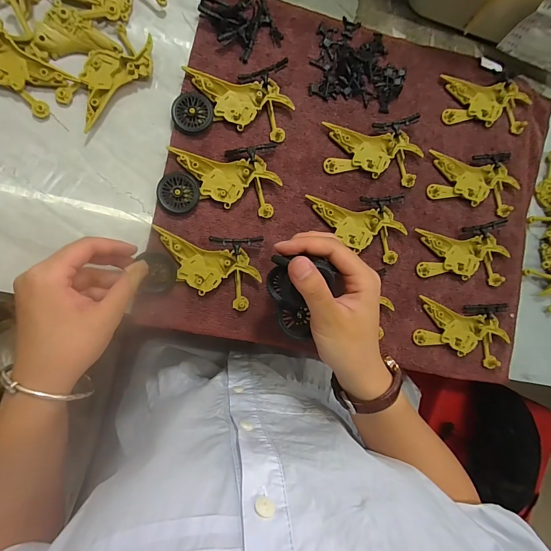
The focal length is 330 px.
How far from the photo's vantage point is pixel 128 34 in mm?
311

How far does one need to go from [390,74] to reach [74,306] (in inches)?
14.37

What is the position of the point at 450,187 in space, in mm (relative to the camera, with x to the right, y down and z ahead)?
(186, -93, 352)

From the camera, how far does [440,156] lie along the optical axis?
13.71 inches

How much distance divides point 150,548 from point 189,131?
0.309m

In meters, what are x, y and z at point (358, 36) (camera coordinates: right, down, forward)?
(0.085, -0.246, 0.342)

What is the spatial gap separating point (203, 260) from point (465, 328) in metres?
0.279

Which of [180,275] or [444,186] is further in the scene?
[444,186]

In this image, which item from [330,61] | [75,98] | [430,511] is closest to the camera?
[430,511]

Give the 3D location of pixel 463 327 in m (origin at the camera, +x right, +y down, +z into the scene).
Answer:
(0.197, 0.054, 0.349)

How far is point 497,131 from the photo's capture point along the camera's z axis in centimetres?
36.6

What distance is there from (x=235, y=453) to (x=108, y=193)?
0.816 ft

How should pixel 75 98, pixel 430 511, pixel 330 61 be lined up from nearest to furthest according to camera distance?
pixel 430 511, pixel 75 98, pixel 330 61

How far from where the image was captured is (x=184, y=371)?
1.196 feet

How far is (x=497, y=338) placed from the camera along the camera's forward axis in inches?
14.11

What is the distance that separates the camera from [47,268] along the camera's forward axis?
0.736ft

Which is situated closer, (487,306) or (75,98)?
(75,98)

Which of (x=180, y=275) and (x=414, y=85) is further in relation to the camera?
(x=414, y=85)

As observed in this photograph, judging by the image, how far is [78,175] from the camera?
0.997ft

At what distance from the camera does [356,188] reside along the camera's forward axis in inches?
13.42

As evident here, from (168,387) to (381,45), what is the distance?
1.367 feet

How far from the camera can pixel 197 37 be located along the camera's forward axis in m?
0.318

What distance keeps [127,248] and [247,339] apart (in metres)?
0.137
